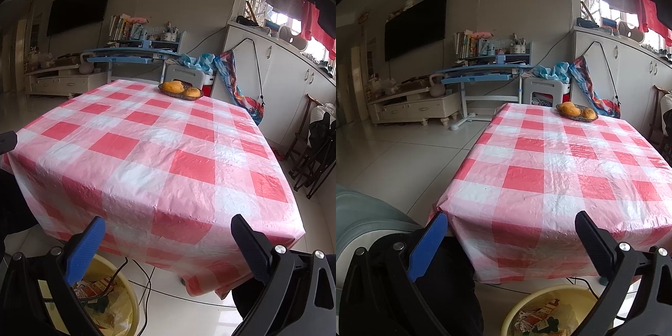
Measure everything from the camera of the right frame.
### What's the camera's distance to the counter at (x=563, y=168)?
approximately 25.3 centimetres

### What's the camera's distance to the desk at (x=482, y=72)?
approximately 106.9 centimetres

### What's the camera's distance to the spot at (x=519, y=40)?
approximately 110.6 centimetres

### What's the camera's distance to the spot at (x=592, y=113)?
approximately 43.9 centimetres

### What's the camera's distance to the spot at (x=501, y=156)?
approximately 27.8 centimetres

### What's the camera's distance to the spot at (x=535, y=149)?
approximately 29.9 centimetres

